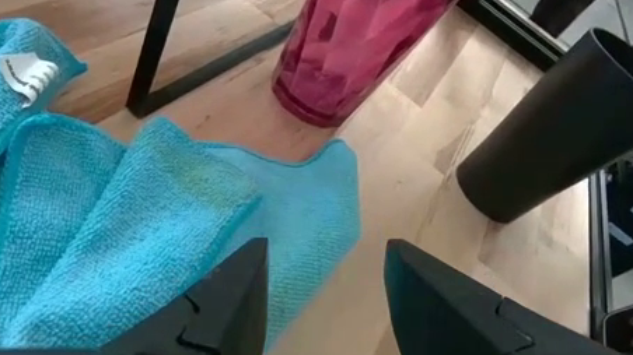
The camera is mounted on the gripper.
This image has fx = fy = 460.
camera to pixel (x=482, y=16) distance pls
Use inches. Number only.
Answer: 24.9
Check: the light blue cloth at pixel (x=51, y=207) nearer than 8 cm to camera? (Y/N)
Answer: N
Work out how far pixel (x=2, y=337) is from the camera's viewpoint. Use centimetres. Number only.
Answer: 13.6
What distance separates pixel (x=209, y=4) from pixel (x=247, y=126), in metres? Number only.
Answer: 0.125
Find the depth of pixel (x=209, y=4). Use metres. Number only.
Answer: 0.343
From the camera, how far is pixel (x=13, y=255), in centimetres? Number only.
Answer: 15.6
